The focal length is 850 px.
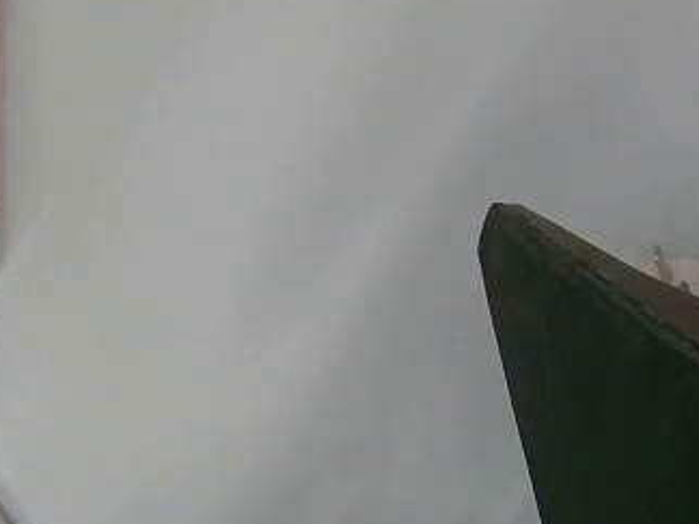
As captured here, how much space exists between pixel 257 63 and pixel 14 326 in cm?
18.1

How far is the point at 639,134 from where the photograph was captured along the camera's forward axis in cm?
35.4

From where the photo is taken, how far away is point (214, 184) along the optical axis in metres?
0.399

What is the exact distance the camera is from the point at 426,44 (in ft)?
1.266

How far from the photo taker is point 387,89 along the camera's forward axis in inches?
15.20

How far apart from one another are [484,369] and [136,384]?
0.516ft

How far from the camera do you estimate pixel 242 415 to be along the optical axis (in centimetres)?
37.4

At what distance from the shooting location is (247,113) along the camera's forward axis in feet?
1.318

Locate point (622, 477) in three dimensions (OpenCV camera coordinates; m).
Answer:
(0.031, 0.025, 0.104)

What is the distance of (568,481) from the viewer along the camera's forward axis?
12.0 cm

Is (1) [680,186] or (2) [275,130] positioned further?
(2) [275,130]

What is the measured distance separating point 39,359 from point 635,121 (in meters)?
0.292

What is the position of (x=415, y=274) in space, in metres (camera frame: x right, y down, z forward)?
(0.027, 0.005, 0.366)

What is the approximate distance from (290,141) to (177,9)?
0.333 feet

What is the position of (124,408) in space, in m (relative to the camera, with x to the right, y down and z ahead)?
(-0.105, 0.068, 0.388)

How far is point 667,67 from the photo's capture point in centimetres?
35.7

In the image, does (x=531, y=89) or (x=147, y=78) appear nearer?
(x=531, y=89)

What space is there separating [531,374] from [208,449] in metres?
0.267

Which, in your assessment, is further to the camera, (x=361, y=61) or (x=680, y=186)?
(x=361, y=61)

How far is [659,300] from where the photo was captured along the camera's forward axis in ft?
0.344

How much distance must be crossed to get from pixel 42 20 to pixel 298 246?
207mm
